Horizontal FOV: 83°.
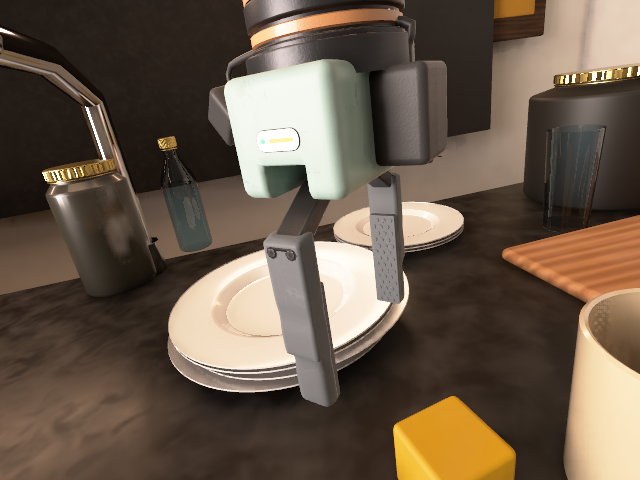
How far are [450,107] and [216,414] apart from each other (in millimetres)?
1697

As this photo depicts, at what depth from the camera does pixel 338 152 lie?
0.397ft

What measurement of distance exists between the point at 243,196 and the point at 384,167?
159.4 cm

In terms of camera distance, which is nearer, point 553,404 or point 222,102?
point 222,102

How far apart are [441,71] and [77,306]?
608mm

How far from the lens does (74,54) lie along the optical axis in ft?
4.162

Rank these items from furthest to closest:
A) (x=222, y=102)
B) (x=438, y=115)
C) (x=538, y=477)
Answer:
(x=538, y=477), (x=222, y=102), (x=438, y=115)

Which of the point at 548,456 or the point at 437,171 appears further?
the point at 437,171

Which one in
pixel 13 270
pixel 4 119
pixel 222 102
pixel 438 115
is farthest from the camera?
pixel 13 270

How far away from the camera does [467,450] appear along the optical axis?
202 millimetres

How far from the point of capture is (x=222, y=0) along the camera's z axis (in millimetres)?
1322

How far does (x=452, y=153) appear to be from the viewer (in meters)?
1.879

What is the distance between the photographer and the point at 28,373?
1.346 ft

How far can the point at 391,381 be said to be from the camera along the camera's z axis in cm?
32.3

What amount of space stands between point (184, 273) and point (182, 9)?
115.1 cm

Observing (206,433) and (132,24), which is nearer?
(206,433)

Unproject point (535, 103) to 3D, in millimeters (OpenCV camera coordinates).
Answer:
(382, -242, 643)

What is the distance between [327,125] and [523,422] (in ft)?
0.892

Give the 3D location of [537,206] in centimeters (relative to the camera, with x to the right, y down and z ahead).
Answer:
(40.2, -6.2, 67.2)

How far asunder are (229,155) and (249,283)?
3.733 feet

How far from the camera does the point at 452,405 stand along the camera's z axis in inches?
9.08

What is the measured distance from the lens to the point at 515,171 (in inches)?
79.06

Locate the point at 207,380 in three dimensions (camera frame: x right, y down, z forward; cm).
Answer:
(-10.3, 12.8, 33.2)
